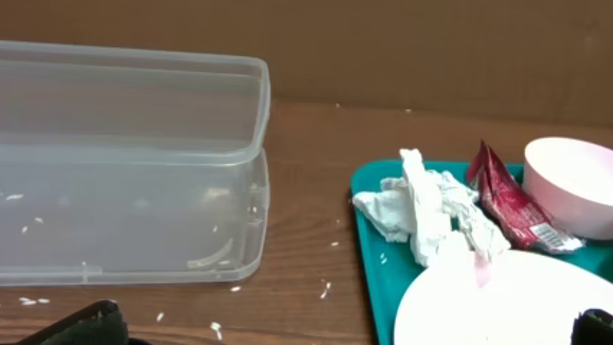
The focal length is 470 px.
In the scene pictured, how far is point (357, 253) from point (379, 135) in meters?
0.21

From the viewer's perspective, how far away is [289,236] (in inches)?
15.02

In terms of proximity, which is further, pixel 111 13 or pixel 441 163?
pixel 111 13

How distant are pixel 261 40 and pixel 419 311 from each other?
401 millimetres

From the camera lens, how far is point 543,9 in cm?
53.6

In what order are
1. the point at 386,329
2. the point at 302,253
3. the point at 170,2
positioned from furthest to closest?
the point at 170,2 > the point at 302,253 > the point at 386,329

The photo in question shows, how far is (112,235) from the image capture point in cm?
30.8

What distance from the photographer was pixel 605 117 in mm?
607

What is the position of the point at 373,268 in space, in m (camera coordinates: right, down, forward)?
(0.050, 0.070, 0.341)

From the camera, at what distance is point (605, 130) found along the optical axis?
60.3 centimetres

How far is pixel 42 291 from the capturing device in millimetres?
321

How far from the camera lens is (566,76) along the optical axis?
57.9 cm

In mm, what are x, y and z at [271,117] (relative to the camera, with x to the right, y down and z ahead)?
(-41, -67, 570)

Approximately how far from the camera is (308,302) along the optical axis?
322mm

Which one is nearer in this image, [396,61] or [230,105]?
[230,105]

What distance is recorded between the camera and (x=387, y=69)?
58.7 cm

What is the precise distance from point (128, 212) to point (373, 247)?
0.18 meters

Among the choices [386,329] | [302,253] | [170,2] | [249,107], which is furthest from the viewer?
[170,2]

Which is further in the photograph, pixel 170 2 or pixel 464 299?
pixel 170 2

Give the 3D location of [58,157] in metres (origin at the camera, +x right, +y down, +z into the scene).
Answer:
(-0.136, -0.008, 0.271)

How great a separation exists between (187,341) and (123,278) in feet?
0.23

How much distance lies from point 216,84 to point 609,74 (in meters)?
0.50

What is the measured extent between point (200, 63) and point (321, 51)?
0.21 metres
